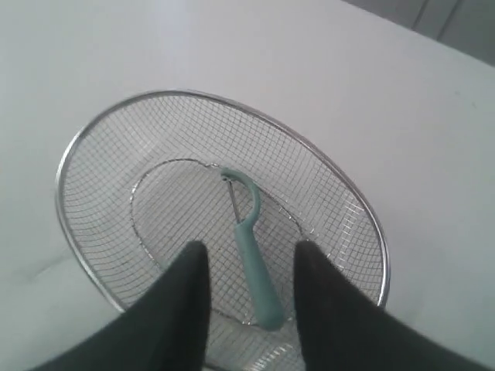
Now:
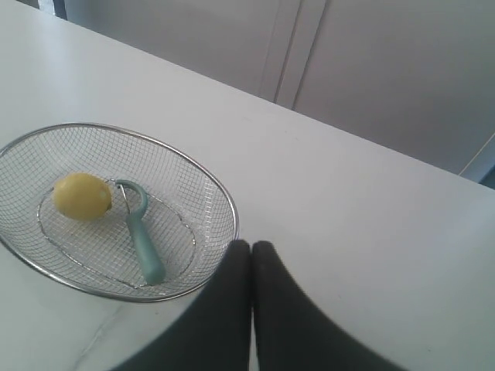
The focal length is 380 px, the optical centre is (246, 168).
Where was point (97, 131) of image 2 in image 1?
[197, 101]
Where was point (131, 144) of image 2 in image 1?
[240, 121]
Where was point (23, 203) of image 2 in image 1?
[113, 192]
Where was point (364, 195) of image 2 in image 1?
out of view
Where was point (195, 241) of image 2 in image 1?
hidden
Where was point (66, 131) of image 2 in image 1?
[160, 101]
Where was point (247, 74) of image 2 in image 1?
out of view
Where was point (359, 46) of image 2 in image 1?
out of view
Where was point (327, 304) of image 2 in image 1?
out of view
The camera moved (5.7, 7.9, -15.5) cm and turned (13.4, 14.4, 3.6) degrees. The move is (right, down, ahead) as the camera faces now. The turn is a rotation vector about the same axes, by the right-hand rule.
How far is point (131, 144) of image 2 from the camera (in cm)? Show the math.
In image 1: (240, 121)
Lens distortion: small
Corrected for the turn = (240, 121) rotated by (-13.4, -14.4, -3.6) degrees = (141, 214)
Disparity in y = 214 - 144 = 70 px
Pixels from centre = 214 - 168 = 46 px
Depth = (focal length × move down - pixels from centre × move ahead) / disparity = (380 × 7.9 - 46 × (-15.5)) / 70 = (3002 - (-713)) / 70 = 3715 / 70 = 53.1 cm
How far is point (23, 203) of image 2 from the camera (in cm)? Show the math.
In image 1: (113, 192)
Lens distortion: small
Corrected for the turn = (113, 192) rotated by (-13.4, -14.4, -3.6) degrees = (-13, 308)
Disparity in y = 308 - 203 = 105 px
Pixels from centre = 308 - 168 = 140 px
Depth = (focal length × move down - pixels from centre × move ahead) / disparity = (380 × 7.9 - 140 × (-15.5)) / 105 = (3002 - (-2170)) / 105 = 5172 / 105 = 49.3 cm
